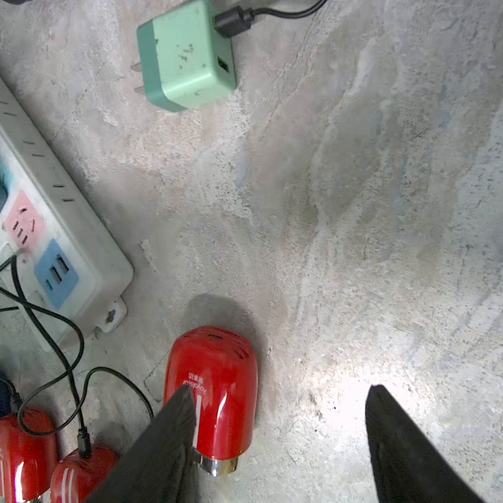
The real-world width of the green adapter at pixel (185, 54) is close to 5.2 cm.
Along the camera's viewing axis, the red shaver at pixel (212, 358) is 16.3 cm out.
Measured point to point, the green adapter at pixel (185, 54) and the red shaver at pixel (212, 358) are 15.1 cm apart.
